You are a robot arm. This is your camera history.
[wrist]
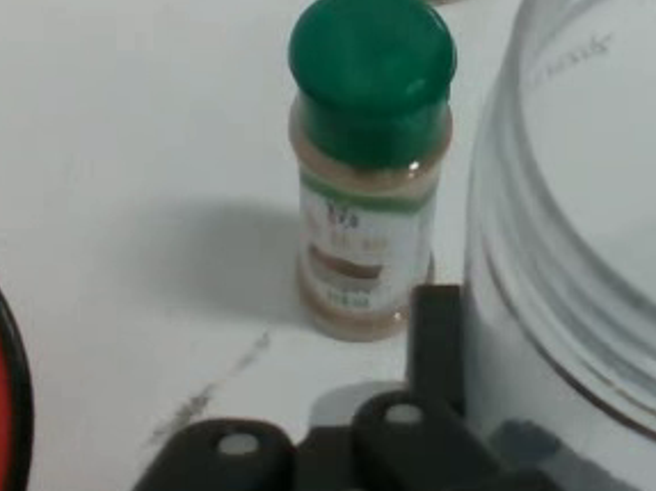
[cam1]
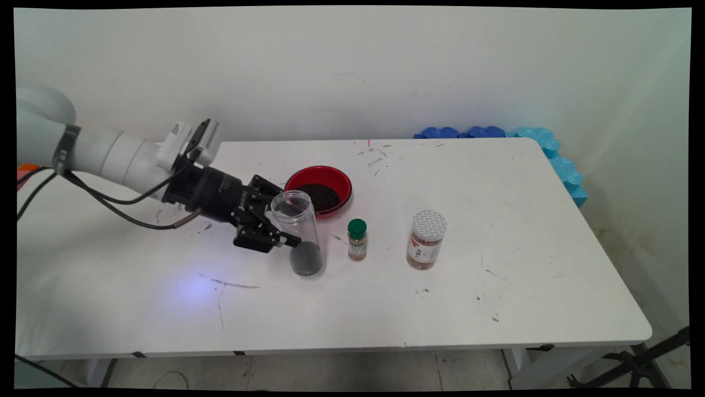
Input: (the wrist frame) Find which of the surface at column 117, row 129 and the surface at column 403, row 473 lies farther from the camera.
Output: My answer is the surface at column 117, row 129.
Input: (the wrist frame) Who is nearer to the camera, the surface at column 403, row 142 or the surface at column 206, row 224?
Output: Should be the surface at column 403, row 142.
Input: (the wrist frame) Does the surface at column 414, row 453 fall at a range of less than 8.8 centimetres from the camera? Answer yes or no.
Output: No
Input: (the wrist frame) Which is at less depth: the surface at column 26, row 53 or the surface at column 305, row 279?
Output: The closer one is the surface at column 305, row 279.
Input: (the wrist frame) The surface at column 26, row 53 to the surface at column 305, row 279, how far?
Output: Just about 12.4 centimetres.
